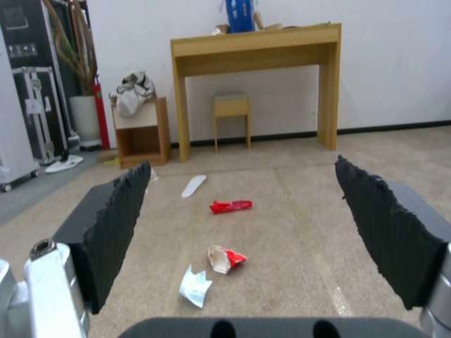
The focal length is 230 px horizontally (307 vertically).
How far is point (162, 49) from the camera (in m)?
2.33
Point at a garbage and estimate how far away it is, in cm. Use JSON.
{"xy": [195, 285], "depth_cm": 77.3}
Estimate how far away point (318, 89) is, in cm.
219.0
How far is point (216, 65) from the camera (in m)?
2.22
